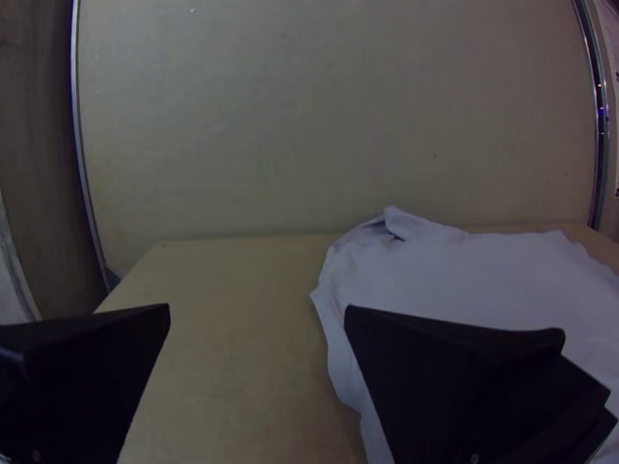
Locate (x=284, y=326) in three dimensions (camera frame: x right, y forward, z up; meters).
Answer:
(-0.024, 0.296, -0.097)

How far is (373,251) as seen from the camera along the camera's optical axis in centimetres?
46.5

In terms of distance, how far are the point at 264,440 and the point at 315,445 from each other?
0.04 meters

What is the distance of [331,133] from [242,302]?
14.08 inches

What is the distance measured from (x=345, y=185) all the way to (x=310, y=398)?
43.0cm

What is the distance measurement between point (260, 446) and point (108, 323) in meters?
0.17

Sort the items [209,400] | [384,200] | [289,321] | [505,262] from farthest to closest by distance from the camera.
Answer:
[384,200]
[505,262]
[289,321]
[209,400]

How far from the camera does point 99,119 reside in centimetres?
46.0

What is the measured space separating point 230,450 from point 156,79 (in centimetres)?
58.6

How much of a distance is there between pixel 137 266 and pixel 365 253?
0.35 m

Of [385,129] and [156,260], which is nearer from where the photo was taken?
[156,260]

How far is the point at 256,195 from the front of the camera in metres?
0.56

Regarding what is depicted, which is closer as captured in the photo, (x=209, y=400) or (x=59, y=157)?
(x=209, y=400)

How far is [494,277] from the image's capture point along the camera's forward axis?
1.237 ft

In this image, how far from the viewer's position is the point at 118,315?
6.4 cm

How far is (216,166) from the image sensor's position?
0.53 m

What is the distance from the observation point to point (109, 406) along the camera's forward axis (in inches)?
2.05

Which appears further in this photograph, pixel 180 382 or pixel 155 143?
pixel 155 143

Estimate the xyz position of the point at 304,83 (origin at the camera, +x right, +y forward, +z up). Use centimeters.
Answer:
(0.0, 50.2, 27.3)

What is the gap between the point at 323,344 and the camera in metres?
0.27

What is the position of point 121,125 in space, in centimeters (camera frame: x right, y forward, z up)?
(-36.2, 47.5, 21.6)

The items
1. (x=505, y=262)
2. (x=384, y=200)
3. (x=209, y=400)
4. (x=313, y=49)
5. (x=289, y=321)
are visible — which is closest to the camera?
(x=209, y=400)

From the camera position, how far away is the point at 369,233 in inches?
21.13
